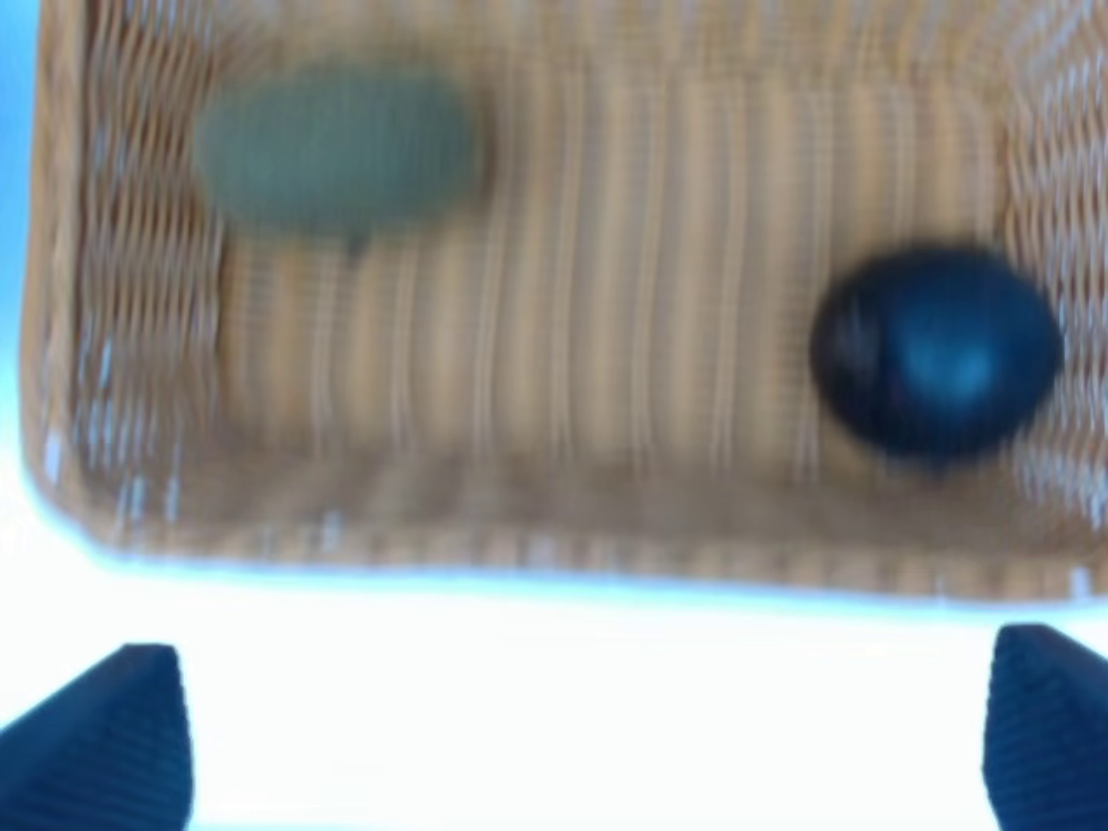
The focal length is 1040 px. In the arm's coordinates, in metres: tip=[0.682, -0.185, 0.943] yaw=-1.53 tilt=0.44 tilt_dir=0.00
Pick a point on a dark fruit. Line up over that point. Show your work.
Dark fruit: at (937, 345)
Going straight down, the gripper lands at: (560, 575)
Gap right in the picture ≈ 0.100 m
Gap up in the picture ≈ 0.059 m
Picture right, in the arm's axes = (cos(yaw), sin(yaw)) = (cos(-1.53), sin(-1.53)) = (0.041, -0.999)
Picture up, in the arm's axes = (-sin(yaw), cos(yaw)) = (0.999, 0.041)
Move = gap right × picture right + gap up × picture up = 0.100 × (0.041, -0.999) + 0.059 × (0.999, 0.041) = (0.063, -0.097) m
New position = tip + move = (0.682, -0.185) + (0.063, -0.097) = (0.745, -0.282) m
Length of the move = √(0.063² + (-0.097)²) = 0.116 m
Lined up before moving (within 0.02 m)? 0.116 ≥ 0.02, so no
